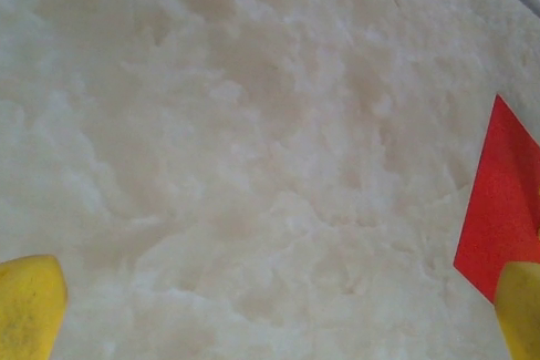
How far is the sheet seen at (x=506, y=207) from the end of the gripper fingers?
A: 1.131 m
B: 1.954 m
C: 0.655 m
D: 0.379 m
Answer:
D
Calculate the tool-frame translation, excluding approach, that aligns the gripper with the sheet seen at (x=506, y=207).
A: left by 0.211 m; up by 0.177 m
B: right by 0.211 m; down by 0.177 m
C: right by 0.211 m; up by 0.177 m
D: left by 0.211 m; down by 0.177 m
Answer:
B
